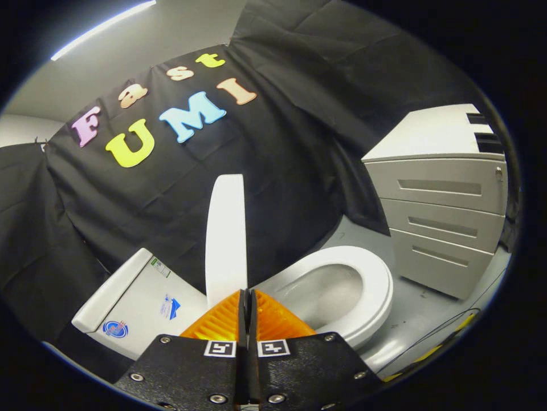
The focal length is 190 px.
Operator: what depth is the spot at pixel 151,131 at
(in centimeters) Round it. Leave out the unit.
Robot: 91
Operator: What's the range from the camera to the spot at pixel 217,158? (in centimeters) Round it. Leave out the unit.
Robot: 102
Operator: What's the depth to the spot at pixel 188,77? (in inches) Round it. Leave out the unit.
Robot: 38
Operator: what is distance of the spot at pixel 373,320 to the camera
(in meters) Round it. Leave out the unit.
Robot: 0.23
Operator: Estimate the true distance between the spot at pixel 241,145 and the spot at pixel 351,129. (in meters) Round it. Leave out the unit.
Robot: 0.64
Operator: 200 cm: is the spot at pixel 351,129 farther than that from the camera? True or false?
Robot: False
